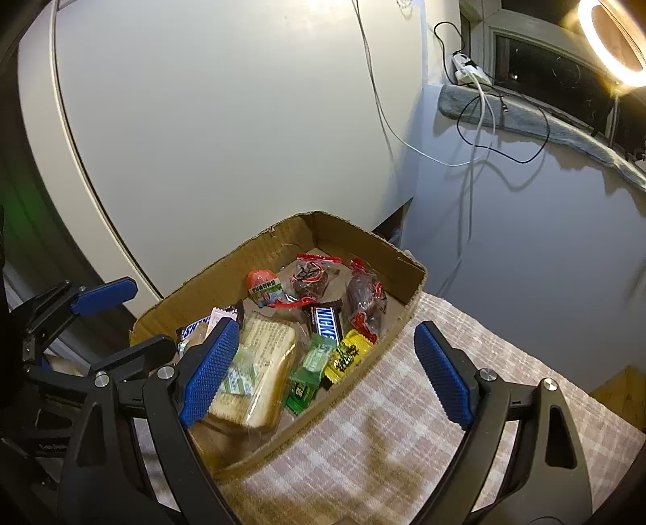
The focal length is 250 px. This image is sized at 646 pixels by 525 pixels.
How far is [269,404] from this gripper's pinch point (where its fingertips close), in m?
0.097

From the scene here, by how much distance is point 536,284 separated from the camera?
1.551 feet

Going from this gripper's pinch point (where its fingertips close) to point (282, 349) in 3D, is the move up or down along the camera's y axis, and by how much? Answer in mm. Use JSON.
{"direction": "down", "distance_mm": 44}

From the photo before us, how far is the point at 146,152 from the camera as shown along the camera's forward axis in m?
0.172

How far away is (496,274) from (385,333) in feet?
1.915

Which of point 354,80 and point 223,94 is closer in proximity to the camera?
point 223,94

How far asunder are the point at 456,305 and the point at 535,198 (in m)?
0.449

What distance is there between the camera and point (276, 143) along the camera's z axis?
0.924 ft

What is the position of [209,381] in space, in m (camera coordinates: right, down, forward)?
(-0.043, 0.047, 0.076)

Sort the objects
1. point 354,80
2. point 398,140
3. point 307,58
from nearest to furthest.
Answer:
point 307,58 < point 354,80 < point 398,140

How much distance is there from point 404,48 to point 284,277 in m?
0.477

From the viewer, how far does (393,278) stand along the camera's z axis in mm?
254

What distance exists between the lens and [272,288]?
265mm

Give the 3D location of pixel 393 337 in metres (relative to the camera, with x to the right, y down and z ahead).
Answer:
(0.065, 0.079, 0.221)

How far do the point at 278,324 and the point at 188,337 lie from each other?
0.084 m

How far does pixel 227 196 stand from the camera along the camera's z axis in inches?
10.55

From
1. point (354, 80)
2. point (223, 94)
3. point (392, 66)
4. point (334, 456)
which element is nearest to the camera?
point (334, 456)

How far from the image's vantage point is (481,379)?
0.065m

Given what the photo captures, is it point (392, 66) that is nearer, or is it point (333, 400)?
point (333, 400)

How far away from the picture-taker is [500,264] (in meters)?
0.543

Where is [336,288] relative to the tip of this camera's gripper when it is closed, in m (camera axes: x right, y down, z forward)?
(0.012, 0.002, 0.151)

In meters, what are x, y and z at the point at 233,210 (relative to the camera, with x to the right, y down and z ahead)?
(-0.110, -0.053, 0.283)

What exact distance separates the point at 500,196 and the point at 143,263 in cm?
67.2

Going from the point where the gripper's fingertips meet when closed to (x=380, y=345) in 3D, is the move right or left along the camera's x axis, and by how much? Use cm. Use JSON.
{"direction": "right", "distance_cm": 4.3}

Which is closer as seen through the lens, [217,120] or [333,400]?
[333,400]

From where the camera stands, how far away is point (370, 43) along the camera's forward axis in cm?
29.0

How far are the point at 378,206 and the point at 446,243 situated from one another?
269 mm
